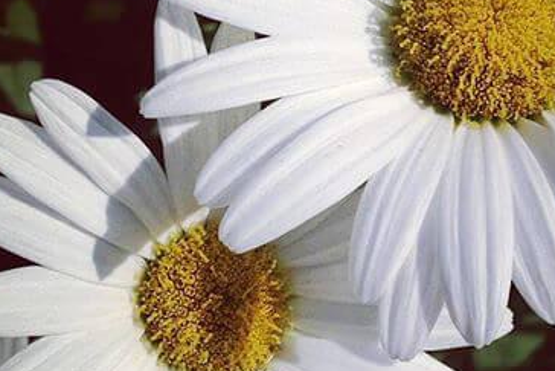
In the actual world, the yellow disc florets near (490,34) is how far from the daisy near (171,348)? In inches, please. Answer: The distance is about 2.2 inches.
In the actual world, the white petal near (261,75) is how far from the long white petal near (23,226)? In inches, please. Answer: The distance is about 1.4 inches.
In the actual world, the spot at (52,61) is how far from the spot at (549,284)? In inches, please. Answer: The distance is about 4.1 inches.
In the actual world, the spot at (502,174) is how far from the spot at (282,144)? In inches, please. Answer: The distance is about 1.0 inches.
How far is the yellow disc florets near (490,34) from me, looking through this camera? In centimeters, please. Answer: The camera is 20.8 centimeters from the yellow disc florets near (490,34).
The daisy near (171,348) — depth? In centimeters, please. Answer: Close to 22.4 centimeters.
